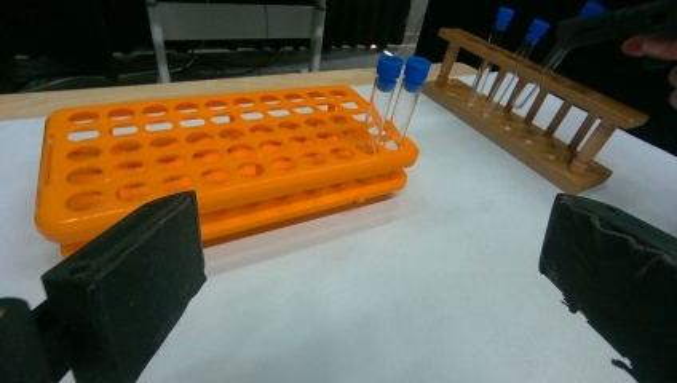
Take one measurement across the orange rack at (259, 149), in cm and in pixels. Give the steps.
Physical size ≈ 24.3 cm
Opposite edges: (38, 184), (414, 146)
Size in pixels = √((414 − 38)² + (184 − 146)²) = 378 px
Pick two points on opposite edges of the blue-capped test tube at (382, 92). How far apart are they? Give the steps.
Physical size ≈ 6.9 cm
Opposite edges: (368, 152), (392, 56)
Size in pixels = √((392 − 368)² + (152 − 56)²) = 99 px
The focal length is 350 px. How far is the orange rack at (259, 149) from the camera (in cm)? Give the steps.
Depth = focal length × physical size / size in pixels = 350 × 24.3 / 378 = 22.5 cm
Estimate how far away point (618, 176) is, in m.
0.388
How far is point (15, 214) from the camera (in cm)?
22.8
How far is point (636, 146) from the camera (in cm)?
45.7
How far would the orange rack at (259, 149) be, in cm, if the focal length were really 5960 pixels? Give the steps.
Depth = focal length × physical size / size in pixels = 5960 × 24.3 / 378 = 383.1 cm
